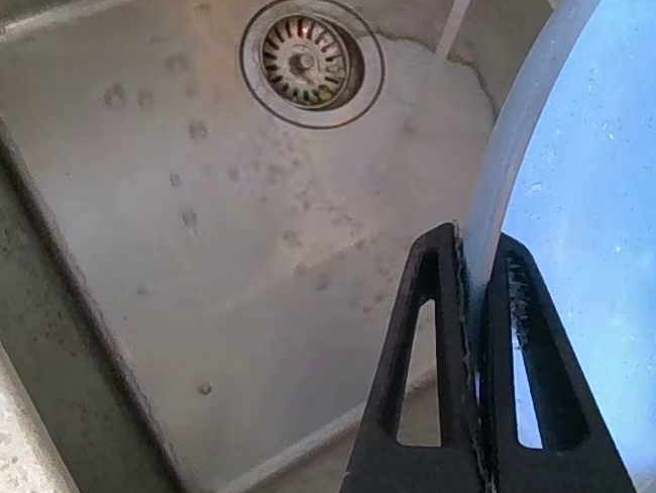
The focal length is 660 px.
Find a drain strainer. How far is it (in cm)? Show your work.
Position in the image: (312, 56)
Edge pixels: (241, 62), (381, 62)
Size in pixels = 381 − 241 = 140 px
Actual size ≈ 11.8 cm
Depth = focal length × actual size / size in pixels = 660 × 11.8 / 140 = 55.6 cm
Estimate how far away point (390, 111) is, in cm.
55.8
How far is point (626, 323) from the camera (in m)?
0.183
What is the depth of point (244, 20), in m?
0.537
